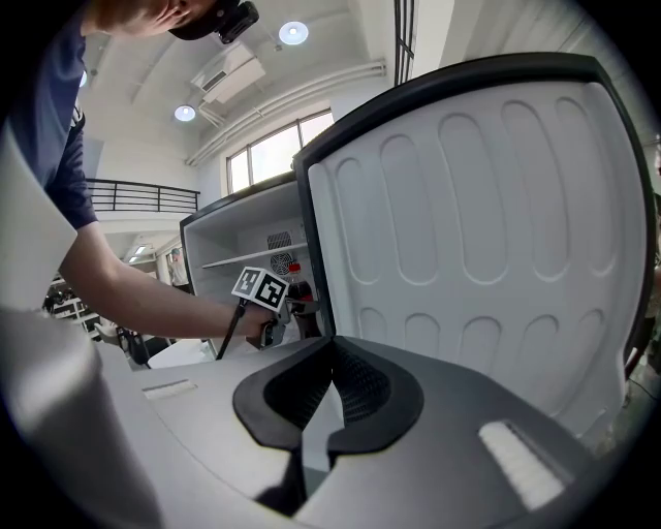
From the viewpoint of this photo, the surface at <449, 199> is 10.5 cm away.
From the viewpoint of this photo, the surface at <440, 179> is 10.5 cm away.
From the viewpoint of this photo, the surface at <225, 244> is 46.8 cm away.
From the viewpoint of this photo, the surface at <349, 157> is 15.5 cm away.
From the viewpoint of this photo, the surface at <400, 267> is 14.8 cm away.
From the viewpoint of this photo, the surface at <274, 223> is 49.2 cm away.
